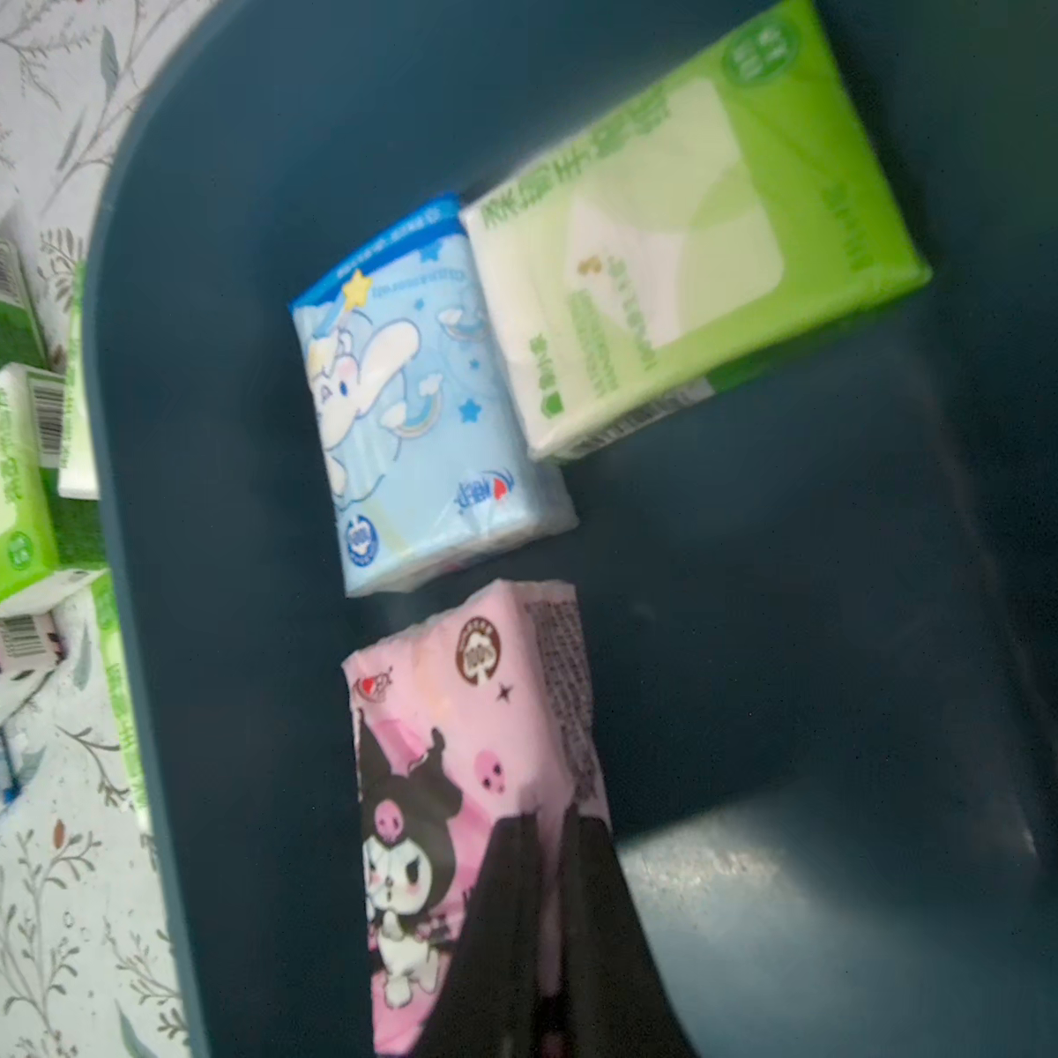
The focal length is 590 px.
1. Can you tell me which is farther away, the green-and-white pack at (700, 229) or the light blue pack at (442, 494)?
The light blue pack
